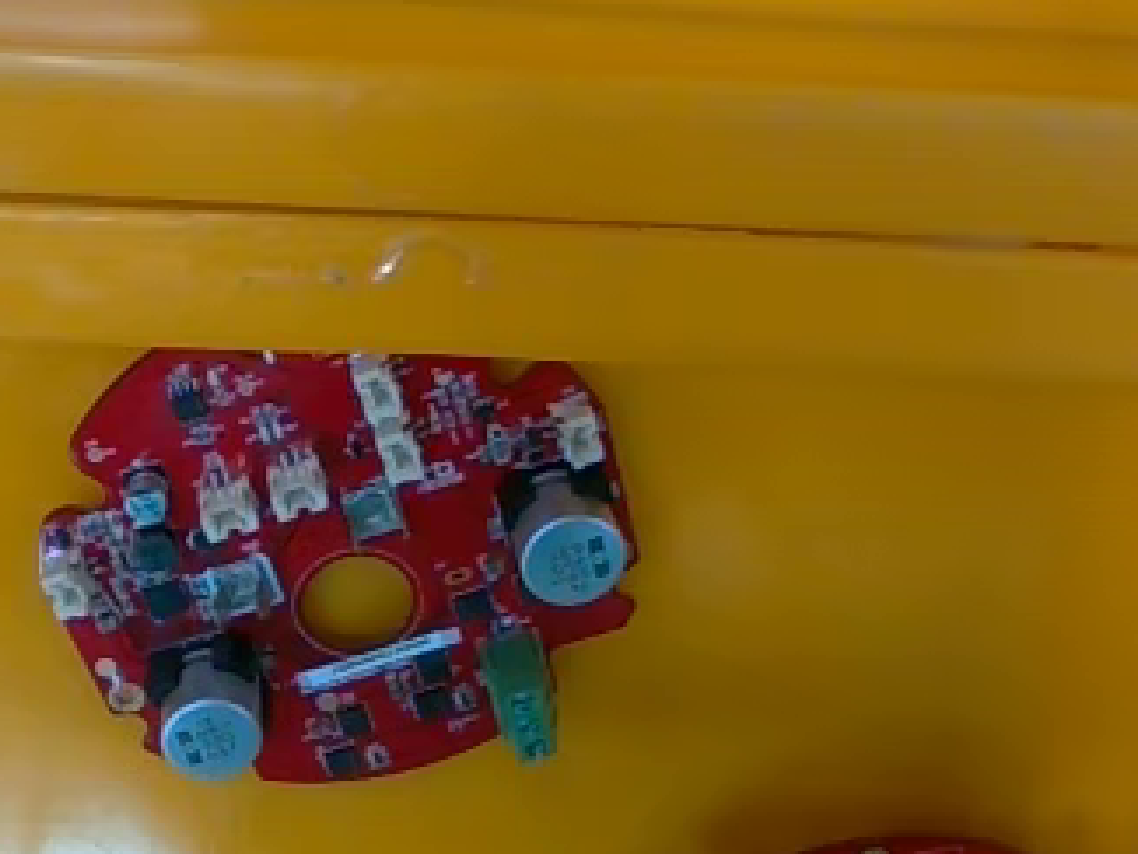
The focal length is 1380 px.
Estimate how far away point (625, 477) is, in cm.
22.5
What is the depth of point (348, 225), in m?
0.14
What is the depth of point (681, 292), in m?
0.15
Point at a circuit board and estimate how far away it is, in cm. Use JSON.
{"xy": [208, 498], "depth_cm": 21.0}
